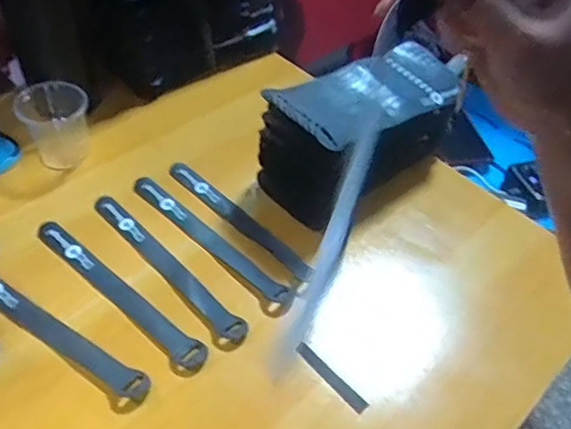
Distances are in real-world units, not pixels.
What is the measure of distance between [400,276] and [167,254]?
0.26m

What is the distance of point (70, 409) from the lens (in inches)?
15.86

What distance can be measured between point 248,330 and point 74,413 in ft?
0.46

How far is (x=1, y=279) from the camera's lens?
46.8cm

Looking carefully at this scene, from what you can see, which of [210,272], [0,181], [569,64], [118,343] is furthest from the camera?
[0,181]

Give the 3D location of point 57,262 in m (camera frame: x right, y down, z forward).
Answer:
(-0.201, 0.042, 0.488)

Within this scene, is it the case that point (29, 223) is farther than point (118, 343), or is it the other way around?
point (29, 223)

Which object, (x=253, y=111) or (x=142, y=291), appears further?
(x=253, y=111)

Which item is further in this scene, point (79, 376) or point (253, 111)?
point (253, 111)

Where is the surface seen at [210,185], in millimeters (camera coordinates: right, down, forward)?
(-75, -29, 558)

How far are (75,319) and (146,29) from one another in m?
0.33

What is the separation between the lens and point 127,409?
40.2cm

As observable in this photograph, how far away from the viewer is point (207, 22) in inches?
26.97

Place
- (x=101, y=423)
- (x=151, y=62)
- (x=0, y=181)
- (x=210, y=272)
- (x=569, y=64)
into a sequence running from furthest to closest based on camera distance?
(x=151, y=62) > (x=0, y=181) > (x=210, y=272) > (x=101, y=423) > (x=569, y=64)

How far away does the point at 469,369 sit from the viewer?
1.558ft

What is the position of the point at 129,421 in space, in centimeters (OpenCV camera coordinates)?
(-11.2, 14.8, 39.7)

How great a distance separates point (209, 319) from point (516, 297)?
27.9 centimetres

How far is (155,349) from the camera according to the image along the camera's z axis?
43.5 centimetres

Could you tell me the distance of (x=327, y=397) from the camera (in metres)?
0.42

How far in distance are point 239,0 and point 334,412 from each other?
0.53 m

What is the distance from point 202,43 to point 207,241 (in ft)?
0.97

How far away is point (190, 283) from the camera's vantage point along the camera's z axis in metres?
0.48

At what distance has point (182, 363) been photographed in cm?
42.6
